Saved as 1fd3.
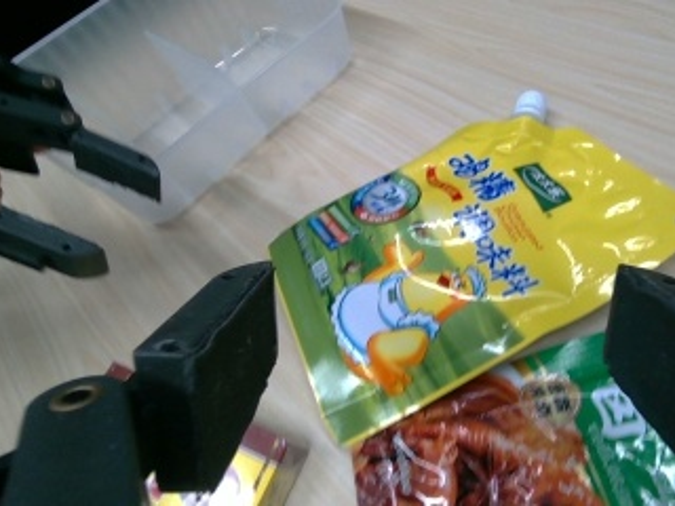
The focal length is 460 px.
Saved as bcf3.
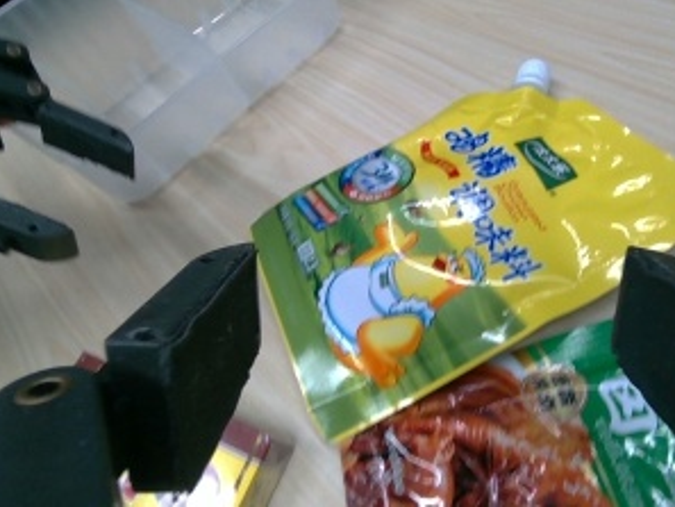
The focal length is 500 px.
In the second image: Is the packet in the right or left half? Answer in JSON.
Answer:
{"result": "right"}
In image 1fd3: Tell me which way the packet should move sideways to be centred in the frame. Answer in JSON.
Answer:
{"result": "left"}
